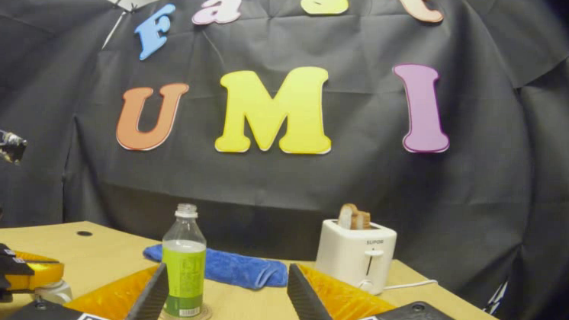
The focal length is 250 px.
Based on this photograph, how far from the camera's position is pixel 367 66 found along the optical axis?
27.64 inches

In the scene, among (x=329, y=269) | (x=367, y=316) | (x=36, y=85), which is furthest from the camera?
(x=36, y=85)

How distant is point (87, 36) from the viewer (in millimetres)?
927

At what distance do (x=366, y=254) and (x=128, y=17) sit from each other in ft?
6.01

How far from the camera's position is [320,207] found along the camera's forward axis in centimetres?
65.4

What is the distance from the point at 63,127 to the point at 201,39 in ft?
2.80

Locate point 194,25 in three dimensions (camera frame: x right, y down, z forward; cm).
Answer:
(-38.2, -71.8, 92.1)

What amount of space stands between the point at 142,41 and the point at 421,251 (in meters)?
1.57

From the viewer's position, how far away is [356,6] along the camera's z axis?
0.77 metres

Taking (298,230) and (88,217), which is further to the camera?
(88,217)

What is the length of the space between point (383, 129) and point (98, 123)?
117.0 centimetres

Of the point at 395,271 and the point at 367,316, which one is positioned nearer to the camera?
the point at 367,316

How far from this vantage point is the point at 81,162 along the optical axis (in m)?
0.85

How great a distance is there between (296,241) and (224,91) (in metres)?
0.60

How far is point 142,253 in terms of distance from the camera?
0.56 meters

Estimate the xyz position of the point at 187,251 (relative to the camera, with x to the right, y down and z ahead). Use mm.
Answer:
(-120, 136, 277)

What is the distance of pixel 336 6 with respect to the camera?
2.593ft

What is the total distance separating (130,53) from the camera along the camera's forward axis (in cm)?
98.2

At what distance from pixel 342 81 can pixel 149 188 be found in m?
0.77

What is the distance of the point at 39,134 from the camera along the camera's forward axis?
0.71 meters

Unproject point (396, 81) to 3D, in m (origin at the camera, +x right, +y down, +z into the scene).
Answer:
(0.357, -0.264, 0.664)

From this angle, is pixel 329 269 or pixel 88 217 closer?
pixel 329 269

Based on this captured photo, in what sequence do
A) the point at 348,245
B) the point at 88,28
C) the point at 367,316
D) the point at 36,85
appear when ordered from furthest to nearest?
the point at 88,28 > the point at 36,85 > the point at 348,245 > the point at 367,316
